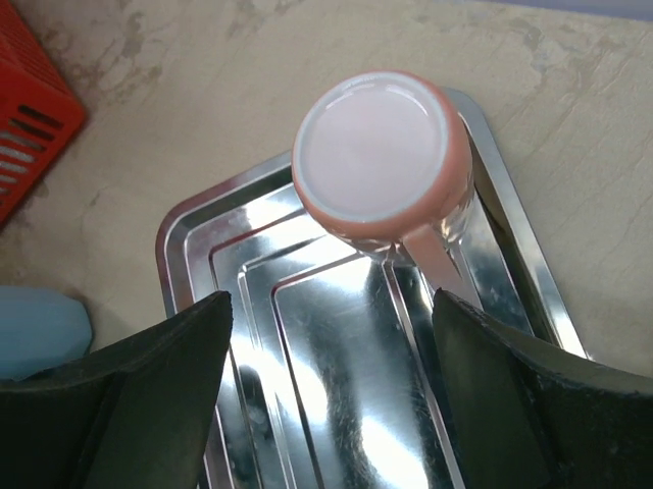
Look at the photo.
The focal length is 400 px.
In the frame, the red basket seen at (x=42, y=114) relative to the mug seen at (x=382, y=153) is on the left.
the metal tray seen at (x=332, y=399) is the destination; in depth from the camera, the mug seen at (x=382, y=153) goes farther
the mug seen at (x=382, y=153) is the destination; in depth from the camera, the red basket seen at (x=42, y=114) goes closer
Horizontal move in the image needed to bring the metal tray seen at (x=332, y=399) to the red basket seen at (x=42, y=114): left.
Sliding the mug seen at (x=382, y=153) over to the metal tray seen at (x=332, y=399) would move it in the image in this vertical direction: down.
